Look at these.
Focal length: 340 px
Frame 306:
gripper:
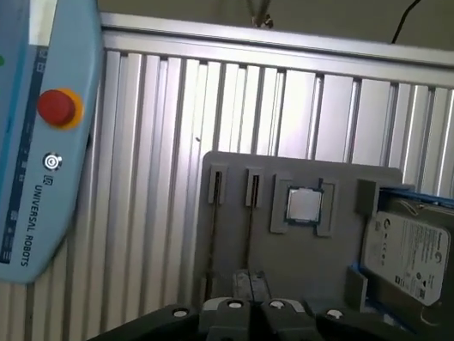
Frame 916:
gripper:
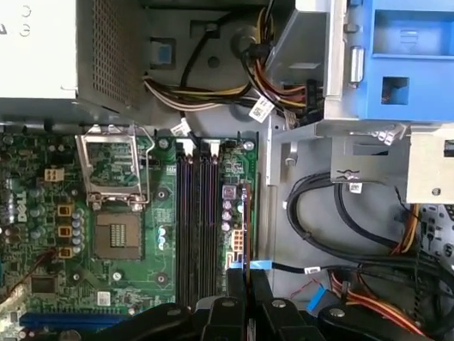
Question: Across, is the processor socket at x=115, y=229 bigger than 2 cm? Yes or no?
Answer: yes

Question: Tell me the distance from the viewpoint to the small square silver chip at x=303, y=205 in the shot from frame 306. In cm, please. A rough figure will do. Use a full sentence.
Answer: Measured from the camera, the small square silver chip at x=303, y=205 in the shot from frame 306 is 34 cm away.

